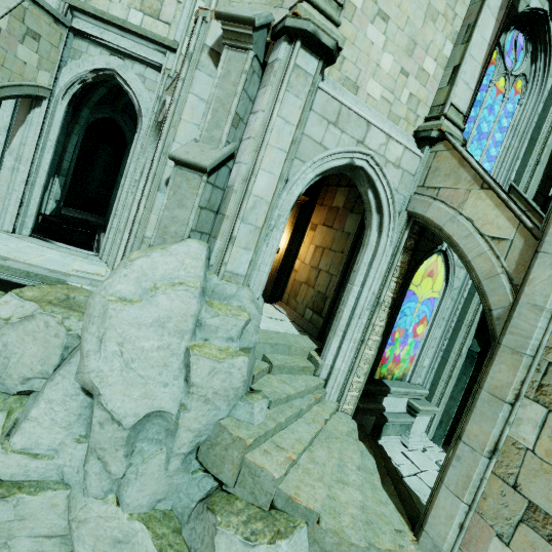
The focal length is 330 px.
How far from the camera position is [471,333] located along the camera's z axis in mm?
10377

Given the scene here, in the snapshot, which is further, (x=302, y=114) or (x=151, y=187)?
(x=151, y=187)

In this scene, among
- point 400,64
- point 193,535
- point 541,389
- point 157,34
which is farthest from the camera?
point 157,34

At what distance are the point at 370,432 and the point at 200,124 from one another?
906 cm

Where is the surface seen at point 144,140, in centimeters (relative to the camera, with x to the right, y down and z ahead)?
(-409, -425, 1022)

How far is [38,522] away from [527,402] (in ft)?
27.0

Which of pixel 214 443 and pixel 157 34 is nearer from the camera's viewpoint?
pixel 214 443

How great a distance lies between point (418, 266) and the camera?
362 inches

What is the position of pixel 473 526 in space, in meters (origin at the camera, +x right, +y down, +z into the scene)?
(3.19, 4.04, 5.34)

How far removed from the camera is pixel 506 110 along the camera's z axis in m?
10.6

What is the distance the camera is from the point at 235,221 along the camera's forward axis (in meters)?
5.99

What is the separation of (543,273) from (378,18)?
6024 millimetres

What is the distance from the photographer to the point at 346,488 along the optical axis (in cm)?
599

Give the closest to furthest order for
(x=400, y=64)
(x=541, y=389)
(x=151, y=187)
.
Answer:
(x=541, y=389) < (x=151, y=187) < (x=400, y=64)

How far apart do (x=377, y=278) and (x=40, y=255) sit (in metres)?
9.09

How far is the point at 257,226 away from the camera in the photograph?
613cm

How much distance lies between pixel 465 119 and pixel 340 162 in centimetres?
380

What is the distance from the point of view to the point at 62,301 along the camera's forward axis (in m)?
7.13

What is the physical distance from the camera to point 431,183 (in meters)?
7.50

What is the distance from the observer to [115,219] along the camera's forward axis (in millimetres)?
10734

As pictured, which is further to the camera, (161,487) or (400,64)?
(400,64)

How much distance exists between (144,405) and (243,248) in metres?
3.01

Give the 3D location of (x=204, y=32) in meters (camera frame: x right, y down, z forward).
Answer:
(-1.36, -4.68, 6.19)
